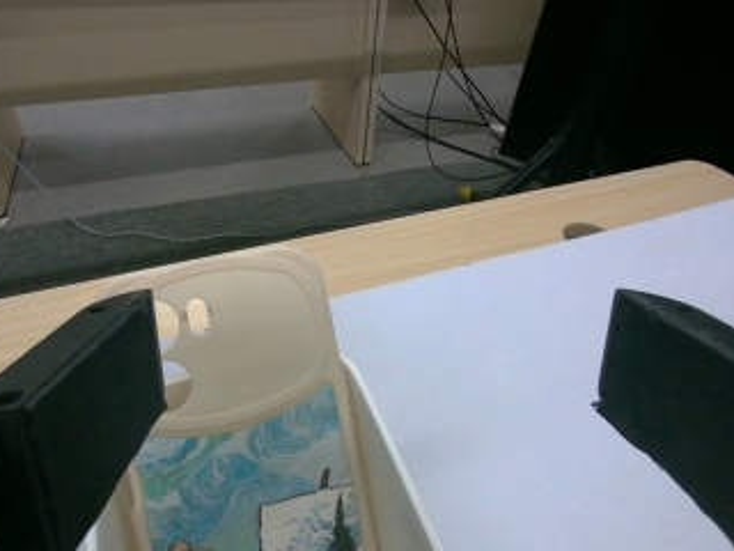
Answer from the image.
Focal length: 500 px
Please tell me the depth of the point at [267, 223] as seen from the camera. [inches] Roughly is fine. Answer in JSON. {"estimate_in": 58}
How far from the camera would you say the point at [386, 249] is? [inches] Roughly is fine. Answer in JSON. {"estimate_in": 17}
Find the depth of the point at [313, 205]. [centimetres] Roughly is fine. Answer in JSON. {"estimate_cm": 157}
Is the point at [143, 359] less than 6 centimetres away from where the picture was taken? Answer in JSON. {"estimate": false}
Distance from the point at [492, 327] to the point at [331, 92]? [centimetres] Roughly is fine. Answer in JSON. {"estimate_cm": 166}
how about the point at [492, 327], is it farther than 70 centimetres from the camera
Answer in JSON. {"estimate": false}
